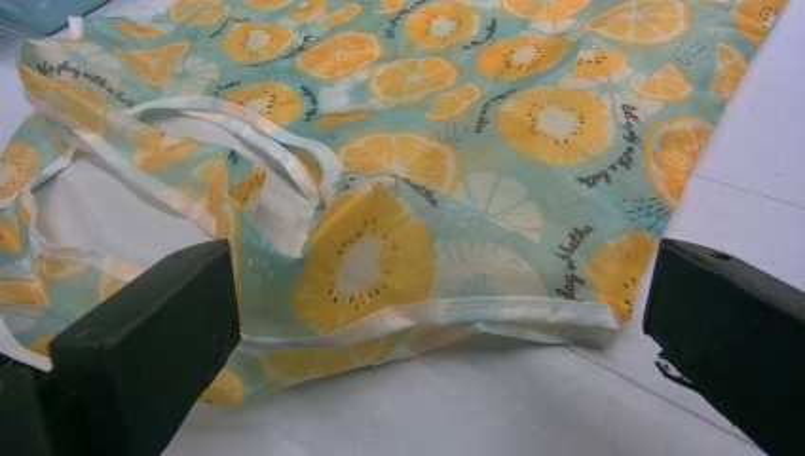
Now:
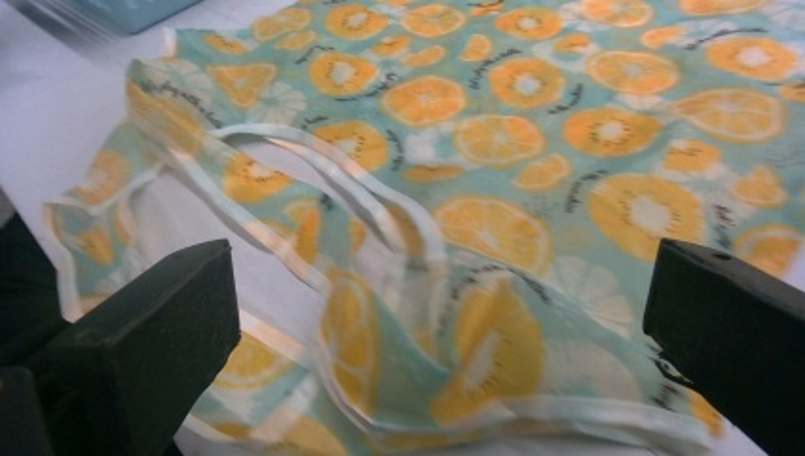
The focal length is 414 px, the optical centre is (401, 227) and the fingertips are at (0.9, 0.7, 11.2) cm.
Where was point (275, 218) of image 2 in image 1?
[185, 181]
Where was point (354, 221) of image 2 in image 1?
[256, 169]
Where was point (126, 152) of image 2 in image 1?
[35, 143]
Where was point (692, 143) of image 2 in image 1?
[598, 52]
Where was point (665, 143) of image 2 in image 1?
[573, 56]
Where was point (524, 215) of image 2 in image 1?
[435, 143]
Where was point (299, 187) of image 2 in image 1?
[207, 148]
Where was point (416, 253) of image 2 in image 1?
[322, 191]
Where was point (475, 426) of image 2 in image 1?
[367, 337]
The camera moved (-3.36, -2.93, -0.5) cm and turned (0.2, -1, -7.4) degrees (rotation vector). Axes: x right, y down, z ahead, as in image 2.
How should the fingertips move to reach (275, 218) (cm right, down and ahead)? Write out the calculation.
Match in image 1: (185, 181)
Lens distortion: small
With the camera's turn undone = (185, 181) rotated by (-0.2, 1, 7.4) degrees = (202, 156)
Shift in x = 202 - 275 = -73 px
Pixels from centre = 202 - 401 = -199 px
Depth = (focal length * move right - pixels from centre * move ahead) / shift = (414 * (-3.36) - (-199) * (-0.5)) / (-73) = (-1391.04 - 99.5) / (-73) = -1490.54 / (-73) = 20.4 cm
Right of the camera = (x - centre x) * depth / focal length = (275 - 401) * 20.4 / 414 = -6.2 cm
Down from the camera = (y - centre y) * depth / focal length = (218 - 227) * 20.4 / 414 = -0.4 cm
Offset = (right, down, depth) - fingertips = (-6.2, -0.4, 20.4) - (0.9, 0.7, 11.2) = (-7.1, -1.1, 9.2) cm
Between the fingers? no
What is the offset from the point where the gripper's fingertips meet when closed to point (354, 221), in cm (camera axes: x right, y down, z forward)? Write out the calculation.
Match in image 1: (256, 169)
Lens distortion: small
With the camera's turn undone = (256, 169) rotated by (-0.2, 1, 7.4) degrees = (273, 153)
Shift in x = 273 - 354 = -81 px
Pixels from centre = 273 - 401 = -128 px
Depth = (focal length * move right - pixels from centre * move ahead) / shift = (414 * (-3.36) - (-128) * (-0.5)) / (-81) = (-1391.04 - 64) / (-81) = -1455.04 / (-81) = 18.0 cm
Right of the camera = (x - centre x) * depth / focal length = (354 - 401) * 18.0 / 414 = -2.0 cm
Down from the camera = (y - centre y) * depth / focal length = (221 - 227) * 18.0 / 414 = -0.3 cm
Offset = (right, down, depth) - fingertips = (-2.0, -0.3, 18.0) - (0.9, 0.7, 11.2) = (-2.9, -1.0, 6.8) cm
Between the fingers? no
